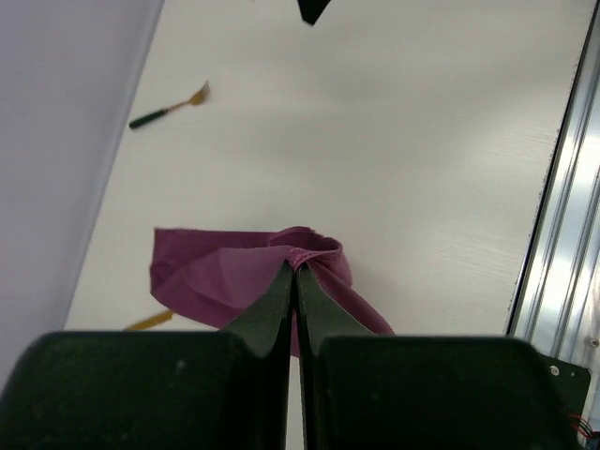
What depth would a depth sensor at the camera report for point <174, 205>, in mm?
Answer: 637 mm
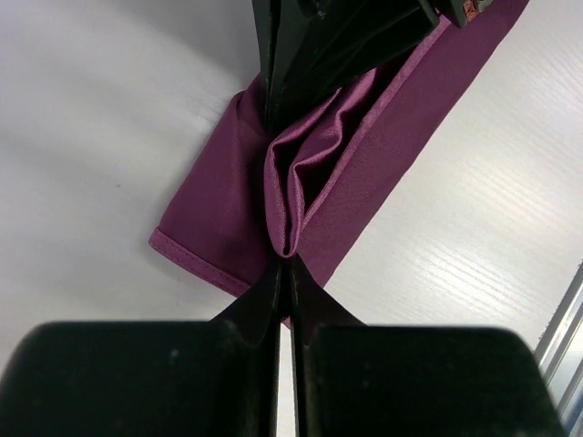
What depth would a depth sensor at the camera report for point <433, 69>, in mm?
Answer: 180 mm
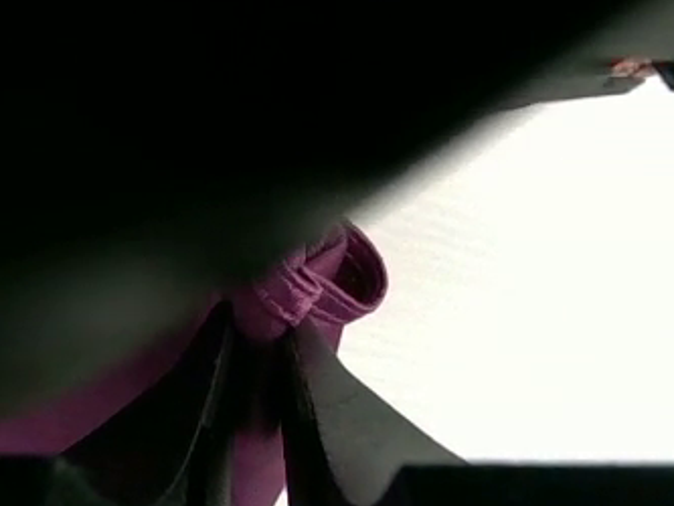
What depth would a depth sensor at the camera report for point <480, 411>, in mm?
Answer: 201 mm
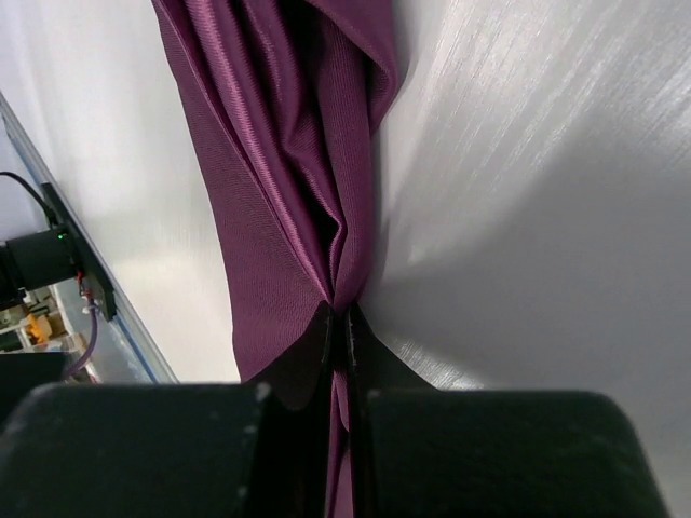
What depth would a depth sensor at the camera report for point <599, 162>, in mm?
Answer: 80 mm
